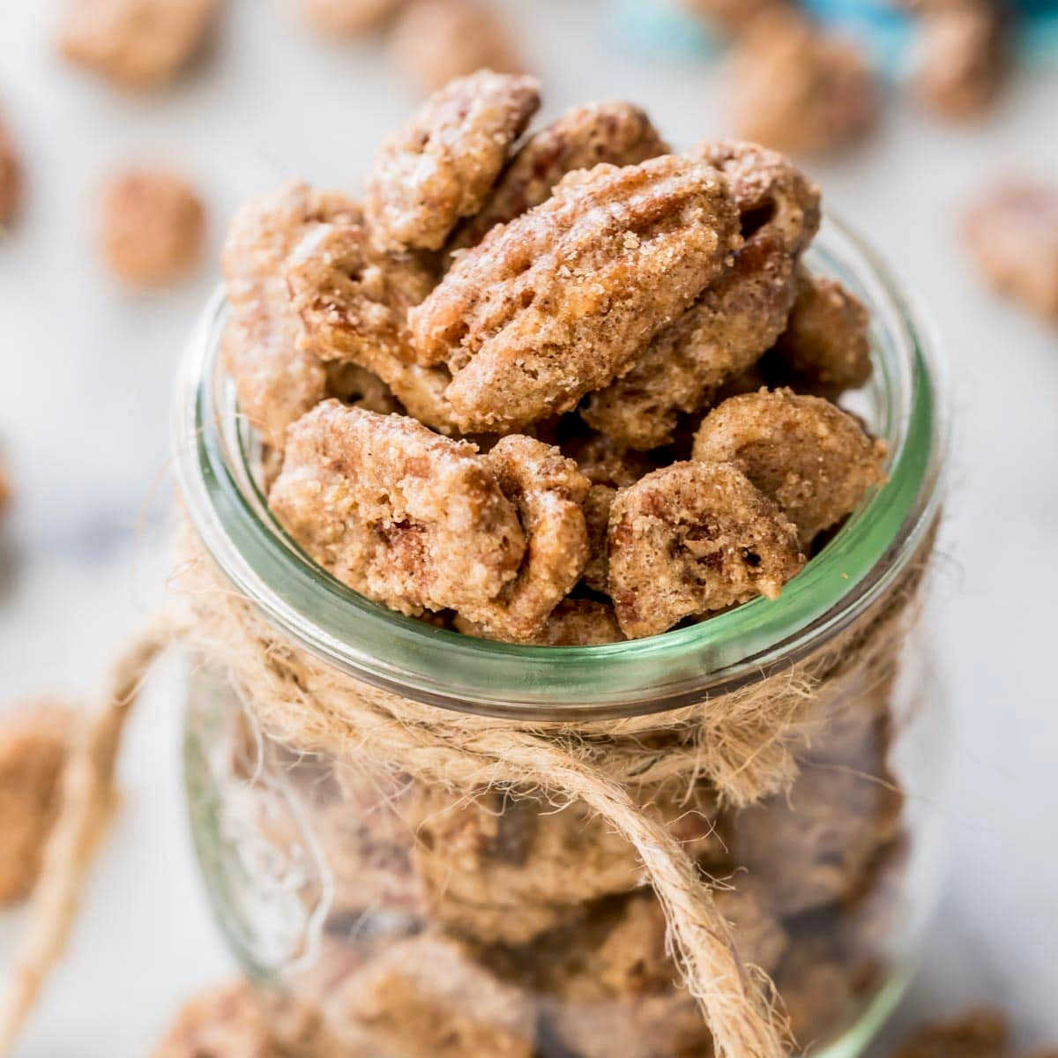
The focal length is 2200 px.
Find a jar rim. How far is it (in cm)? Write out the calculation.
Position in the image: (607, 663)
Edges: (232, 584), (935, 510)
Size in pixels = sqrt((935 - 232)^2 + (584 - 510)^2) = 707 px
Actual size: about 6.8 cm
Distance from the camera = focal length * actual size / size in pixels = 2200 * 6.8 / 707 = 21.2 cm
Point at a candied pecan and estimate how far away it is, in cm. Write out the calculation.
Position in the image: (576, 287)
Edges: (449, 386), (721, 180)
Size in pixels = sqrt((721 - 449)^2 + (386 - 180)^2) = 341 px
Actual size: about 3.2 cm
Distance from the camera = focal length * actual size / size in pixels = 2200 * 3.2 / 341 = 20.6 cm
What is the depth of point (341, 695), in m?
0.222
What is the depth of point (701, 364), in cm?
21.1
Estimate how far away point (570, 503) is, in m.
0.197
